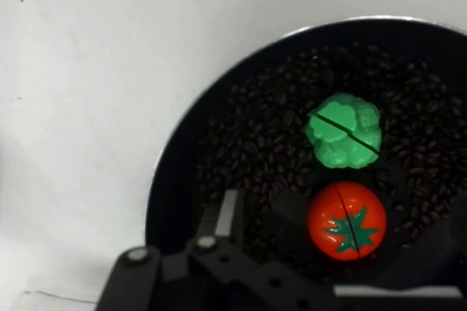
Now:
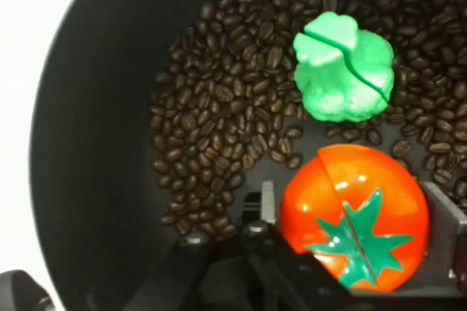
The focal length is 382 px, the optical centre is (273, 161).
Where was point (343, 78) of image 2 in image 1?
[346, 143]
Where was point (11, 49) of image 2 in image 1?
[70, 125]
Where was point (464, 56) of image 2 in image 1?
[430, 107]
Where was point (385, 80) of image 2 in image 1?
[376, 139]
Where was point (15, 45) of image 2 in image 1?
[74, 121]
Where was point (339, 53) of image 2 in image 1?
[344, 134]
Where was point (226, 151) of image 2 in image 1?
[255, 189]
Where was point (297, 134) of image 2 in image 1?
[309, 171]
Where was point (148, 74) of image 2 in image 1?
[195, 144]
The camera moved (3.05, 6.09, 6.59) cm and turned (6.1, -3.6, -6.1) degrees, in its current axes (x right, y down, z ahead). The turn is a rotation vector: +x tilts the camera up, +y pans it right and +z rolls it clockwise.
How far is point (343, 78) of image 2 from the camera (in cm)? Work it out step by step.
Match in image 1: (346, 143)
Lens distortion: small
Without the rotation = (346, 143) rotated by (-6.1, 3.6, 6.1) degrees = (371, 193)
Parallax in y = 193 − 78 = 115 px
Pixels from centre = 193 − 161 = 32 px
Depth = (focal length × move down − pixels from centre × move ahead) ÷ parallax = (382 × 6.09 − 32 × 6.59) ÷ 115 = (2326.38 − 210.88) ÷ 115 = 2115.5 ÷ 115 = 18.4 cm
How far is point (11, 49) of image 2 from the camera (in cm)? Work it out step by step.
Match in image 1: (70, 125)
Lens distortion: small
Without the rotation = (70, 125) rotated by (-6.1, 3.6, 6.1) degrees = (104, 147)
Parallax in y = 147 − 49 = 98 px
Pixels from centre = 147 − 161 = -14 px
Depth = (focal length × move down − pixels from centre × move ahead) ÷ parallax = (382 × 6.09 − (-14) × 6.59) ÷ 98 = (2326.38 − (-92.26)) ÷ 98 = 2418.64 ÷ 98 = 24.7 cm
